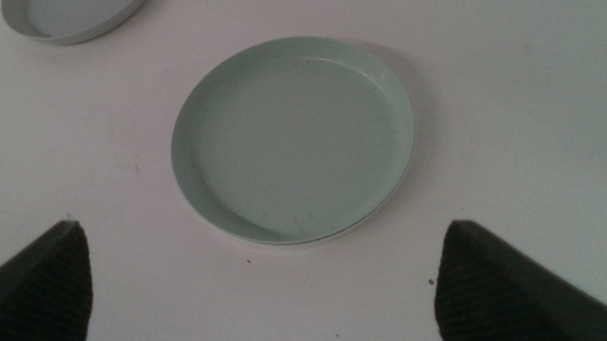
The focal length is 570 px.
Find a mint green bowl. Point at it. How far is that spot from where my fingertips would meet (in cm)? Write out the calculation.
Where the fingertips would meet: at (266, 265), depth ≈ 11.9 cm
Mint green bowl: at (294, 134), depth ≈ 45.4 cm
Forward = object depth - fingertip depth = 45.4 - 11.9 = 33.5 cm
Right of the fingertips ≈ 4.1 cm
Down from the fingertips ≈ -1.4 cm
Total distance = √(forward² + right² + down²) = √(33.5² + 4.1² + (-1.4)²) = 33.8 cm
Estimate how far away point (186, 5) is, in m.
0.581
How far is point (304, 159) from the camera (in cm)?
43.8
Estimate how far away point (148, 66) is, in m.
0.548
